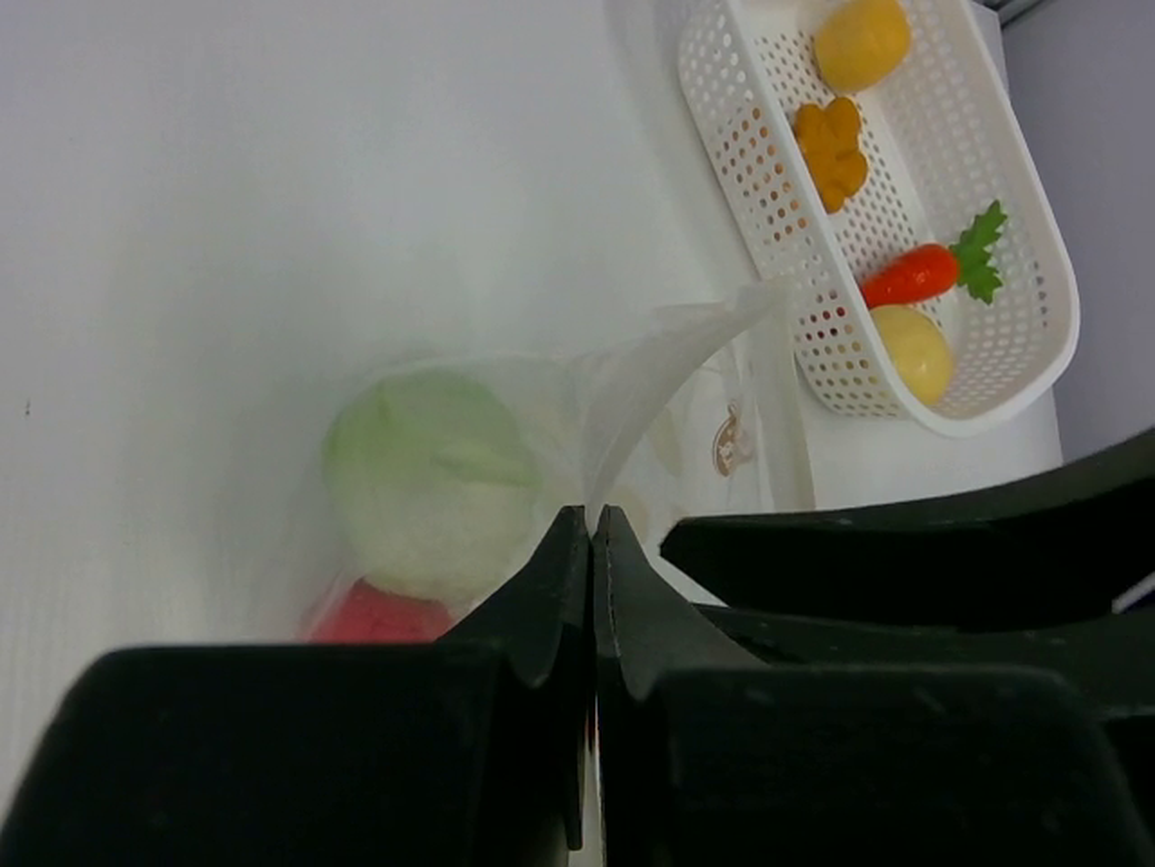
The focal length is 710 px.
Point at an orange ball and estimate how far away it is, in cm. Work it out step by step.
Pixel: (861, 40)
Edge pixels: (813, 46), (910, 46)
Apparent size = 910 − 813 = 97 px
Physical size ≈ 6.8 cm
Depth = focal length × physical size ÷ apparent size = 710 × 6.8 ÷ 97 = 49.8 cm
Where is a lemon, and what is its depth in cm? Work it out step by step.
Pixel: (912, 353)
Edge pixels: (896, 305), (941, 396)
Apparent size = √((941 − 896)² + (396 − 305)²) = 102 px
Physical size ≈ 6.5 cm
Depth = focal length × physical size ÷ apparent size = 710 × 6.5 ÷ 102 = 45.2 cm
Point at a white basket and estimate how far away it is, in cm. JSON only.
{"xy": [796, 266], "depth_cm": 43.4}
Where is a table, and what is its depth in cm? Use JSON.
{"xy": [271, 217], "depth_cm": 34.2}
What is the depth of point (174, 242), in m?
0.320
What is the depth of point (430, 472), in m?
0.346
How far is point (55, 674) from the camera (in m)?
0.278
